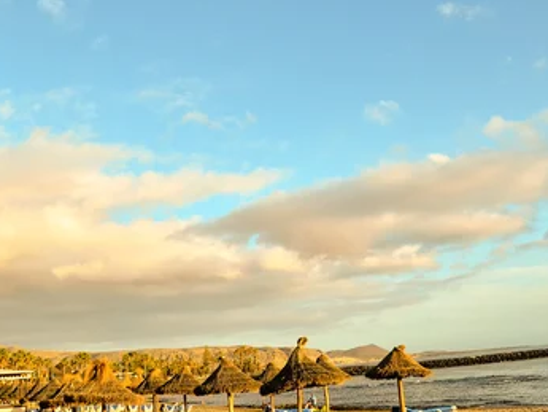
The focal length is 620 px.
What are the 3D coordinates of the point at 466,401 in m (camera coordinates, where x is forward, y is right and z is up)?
(43.35, 13.17, -13.35)

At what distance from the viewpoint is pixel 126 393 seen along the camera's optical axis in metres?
18.2

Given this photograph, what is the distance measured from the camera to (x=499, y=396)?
45.4 m

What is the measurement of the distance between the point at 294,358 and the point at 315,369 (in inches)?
26.2

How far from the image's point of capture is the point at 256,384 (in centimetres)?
2161

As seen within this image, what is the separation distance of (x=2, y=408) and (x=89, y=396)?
12345 millimetres

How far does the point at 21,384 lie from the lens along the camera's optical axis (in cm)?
3502

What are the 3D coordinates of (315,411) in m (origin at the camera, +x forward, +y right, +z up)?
(33.52, 2.18, -10.86)

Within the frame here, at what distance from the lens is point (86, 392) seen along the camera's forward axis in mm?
18007

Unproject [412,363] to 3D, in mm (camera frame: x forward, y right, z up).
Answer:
(20612, 4519, -5131)

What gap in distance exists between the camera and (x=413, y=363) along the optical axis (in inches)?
822

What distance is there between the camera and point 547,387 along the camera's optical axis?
51.4 m

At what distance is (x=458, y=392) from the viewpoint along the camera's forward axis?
2155 inches

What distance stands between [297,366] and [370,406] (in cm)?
3062

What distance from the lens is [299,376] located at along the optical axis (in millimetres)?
16594

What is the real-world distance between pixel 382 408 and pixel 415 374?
22255 millimetres
